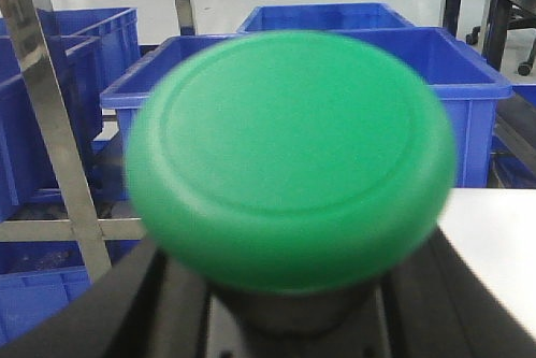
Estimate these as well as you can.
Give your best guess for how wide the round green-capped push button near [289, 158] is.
My estimate is 4.9 centimeters.
